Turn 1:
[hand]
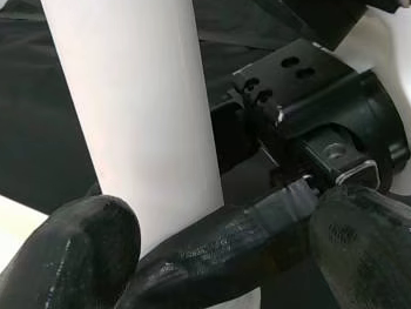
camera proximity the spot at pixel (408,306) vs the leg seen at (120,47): The spot at pixel (408,306).
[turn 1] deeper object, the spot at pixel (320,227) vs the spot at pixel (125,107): The spot at pixel (125,107).
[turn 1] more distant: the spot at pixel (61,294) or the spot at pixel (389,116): The spot at pixel (389,116).
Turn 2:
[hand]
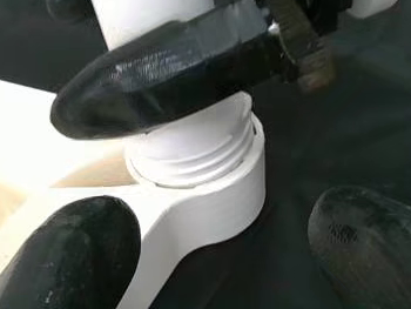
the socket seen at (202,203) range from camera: 191 mm.
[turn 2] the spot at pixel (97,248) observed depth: 76 mm.
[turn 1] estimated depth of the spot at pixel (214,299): 127 mm.
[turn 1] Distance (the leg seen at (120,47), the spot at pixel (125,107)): 17 mm.
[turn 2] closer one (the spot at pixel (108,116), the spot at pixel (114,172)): The spot at pixel (108,116).
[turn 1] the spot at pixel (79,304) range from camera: 65 mm.
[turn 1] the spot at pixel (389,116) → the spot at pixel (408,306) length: 89 mm.
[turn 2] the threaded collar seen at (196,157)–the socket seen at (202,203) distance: 20 mm.
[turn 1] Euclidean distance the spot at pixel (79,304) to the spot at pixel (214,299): 67 mm.
